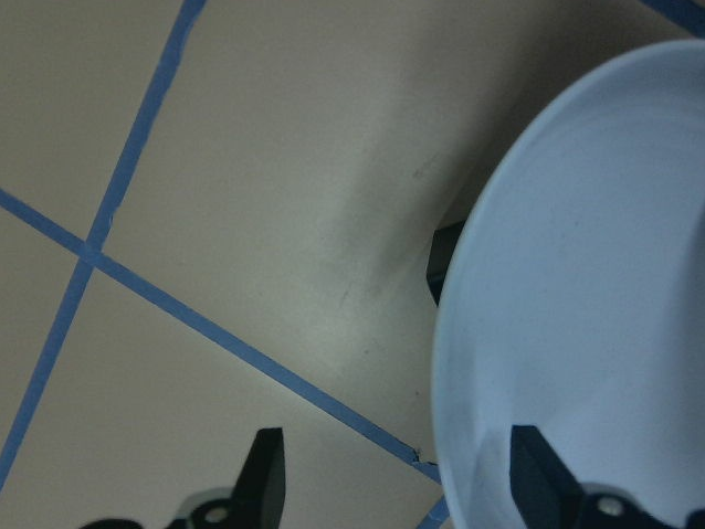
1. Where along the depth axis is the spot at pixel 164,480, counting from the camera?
31.0 centimetres
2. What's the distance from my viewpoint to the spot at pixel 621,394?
19.3 centimetres
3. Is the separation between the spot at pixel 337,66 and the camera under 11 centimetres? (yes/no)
no
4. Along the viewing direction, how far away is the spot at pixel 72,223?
27.5 centimetres
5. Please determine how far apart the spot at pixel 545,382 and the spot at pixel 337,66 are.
15.8 centimetres
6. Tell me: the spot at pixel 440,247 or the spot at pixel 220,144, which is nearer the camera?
the spot at pixel 440,247
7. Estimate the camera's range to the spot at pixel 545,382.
18.3 centimetres
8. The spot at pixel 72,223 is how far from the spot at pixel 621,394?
27.4 centimetres
